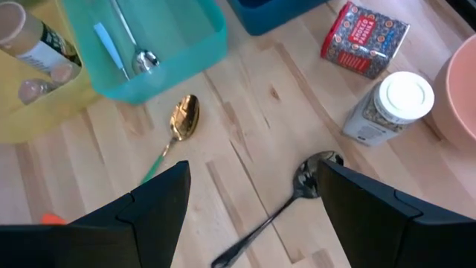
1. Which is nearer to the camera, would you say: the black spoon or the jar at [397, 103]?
The jar
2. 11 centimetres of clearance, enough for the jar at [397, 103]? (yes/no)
Yes
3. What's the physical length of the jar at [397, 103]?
10.0 centimetres
